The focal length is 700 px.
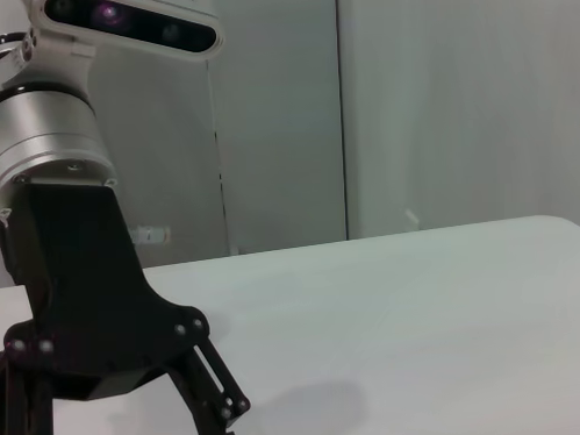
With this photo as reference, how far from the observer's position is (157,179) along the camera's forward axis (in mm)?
1693

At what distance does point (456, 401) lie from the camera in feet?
1.54

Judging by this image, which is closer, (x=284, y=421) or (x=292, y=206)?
(x=284, y=421)

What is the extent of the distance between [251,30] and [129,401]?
120.6cm

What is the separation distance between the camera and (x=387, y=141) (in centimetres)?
148.2

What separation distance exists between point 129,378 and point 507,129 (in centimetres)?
91.8

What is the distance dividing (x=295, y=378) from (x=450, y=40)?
32.95 inches

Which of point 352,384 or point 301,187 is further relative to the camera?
point 301,187

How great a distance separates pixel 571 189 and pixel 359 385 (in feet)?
1.90

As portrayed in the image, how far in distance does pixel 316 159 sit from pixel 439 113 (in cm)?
49.5

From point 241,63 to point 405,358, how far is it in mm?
1177

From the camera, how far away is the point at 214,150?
5.436ft

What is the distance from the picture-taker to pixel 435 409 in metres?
0.46

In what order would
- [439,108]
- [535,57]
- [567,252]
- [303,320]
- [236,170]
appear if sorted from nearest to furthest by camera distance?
1. [303,320]
2. [567,252]
3. [535,57]
4. [439,108]
5. [236,170]

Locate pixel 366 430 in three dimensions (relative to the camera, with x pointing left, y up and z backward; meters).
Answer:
(-0.049, -0.135, -0.446)

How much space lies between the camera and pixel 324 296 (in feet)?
2.03

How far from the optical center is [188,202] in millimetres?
1708

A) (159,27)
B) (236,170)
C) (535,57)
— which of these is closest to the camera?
(159,27)

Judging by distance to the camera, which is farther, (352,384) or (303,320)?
(303,320)

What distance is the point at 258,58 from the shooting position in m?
1.59

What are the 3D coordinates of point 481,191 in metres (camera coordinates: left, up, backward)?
(-0.322, 0.044, -1.167)

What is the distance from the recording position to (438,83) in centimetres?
123.8

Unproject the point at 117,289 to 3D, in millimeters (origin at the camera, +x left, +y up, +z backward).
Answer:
(66, -27, -276)
